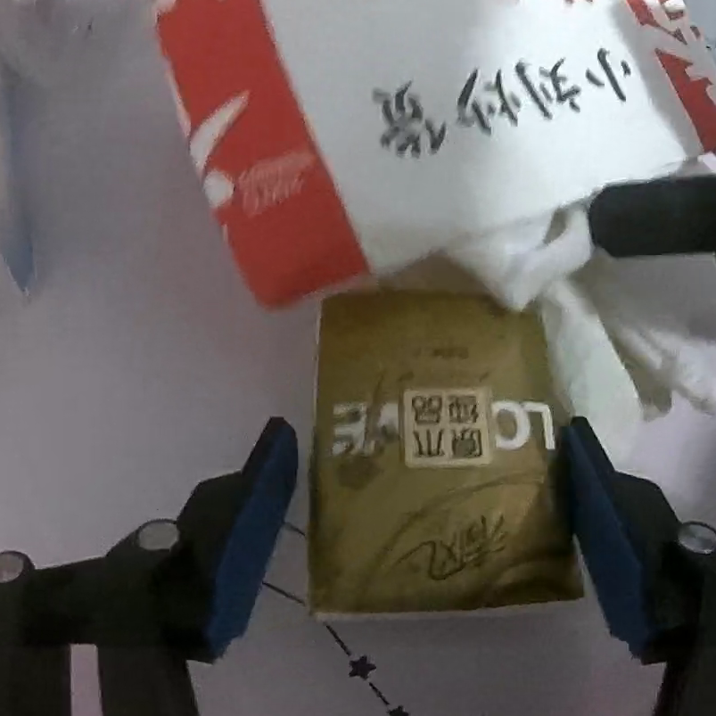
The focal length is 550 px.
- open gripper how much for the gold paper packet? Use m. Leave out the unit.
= 0.051
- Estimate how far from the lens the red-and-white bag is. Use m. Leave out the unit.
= 0.136
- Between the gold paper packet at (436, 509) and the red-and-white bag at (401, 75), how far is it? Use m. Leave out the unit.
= 0.106
